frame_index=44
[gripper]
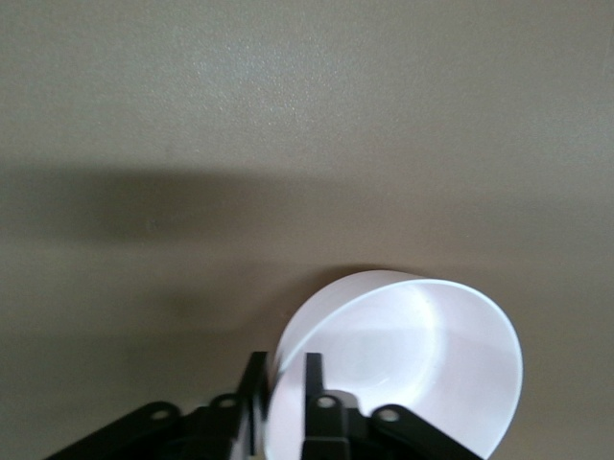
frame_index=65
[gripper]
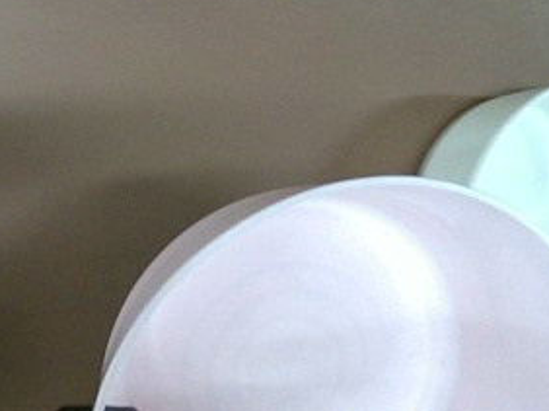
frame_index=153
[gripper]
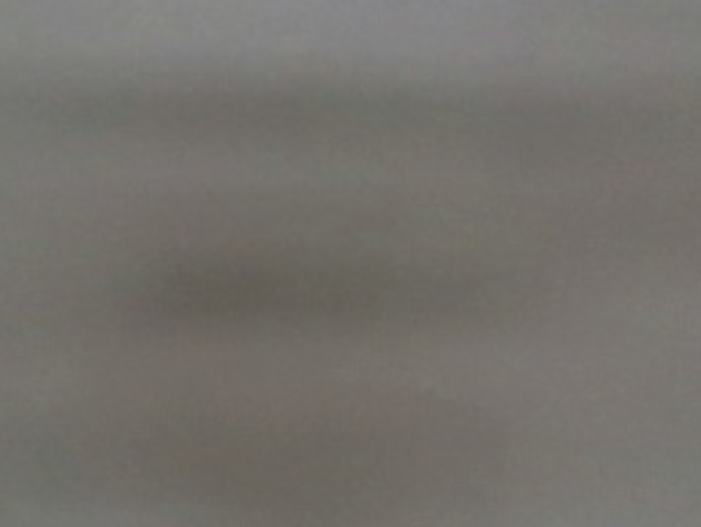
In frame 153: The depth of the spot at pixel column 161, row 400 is 620mm.
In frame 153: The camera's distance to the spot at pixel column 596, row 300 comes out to 599mm.
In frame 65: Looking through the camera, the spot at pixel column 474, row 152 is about 313mm away.
